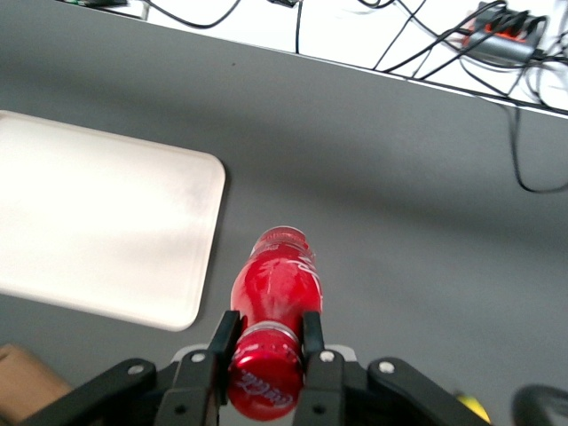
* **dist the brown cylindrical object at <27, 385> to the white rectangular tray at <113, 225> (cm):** 26
